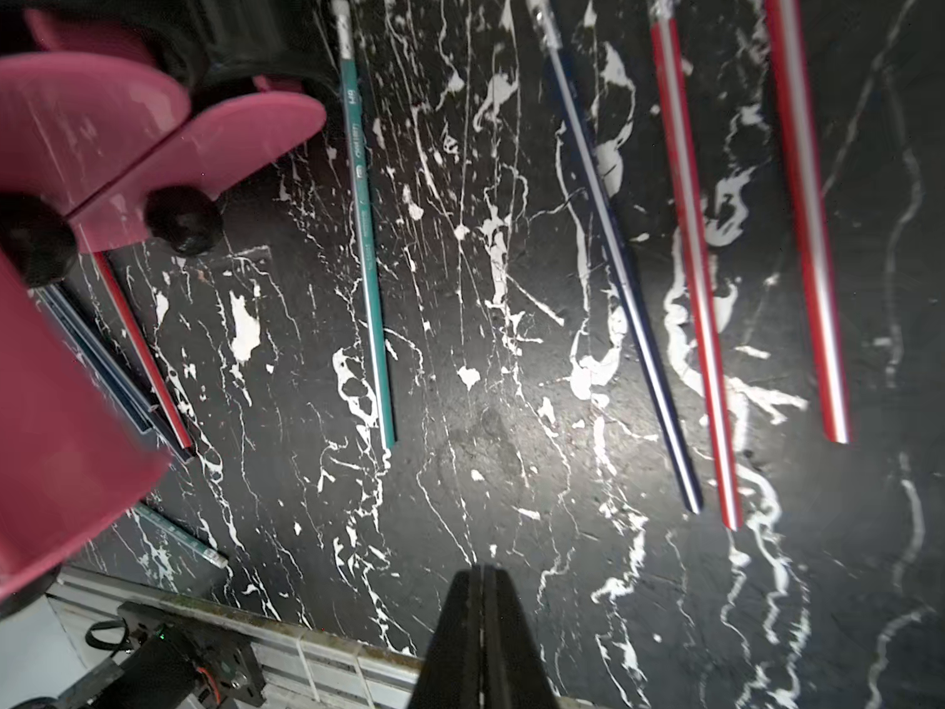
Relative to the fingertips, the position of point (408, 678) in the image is lower.
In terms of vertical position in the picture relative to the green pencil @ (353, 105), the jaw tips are further down.
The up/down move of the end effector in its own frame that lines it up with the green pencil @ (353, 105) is 4 inches up.
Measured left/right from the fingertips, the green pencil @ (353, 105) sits 2 inches to the left.
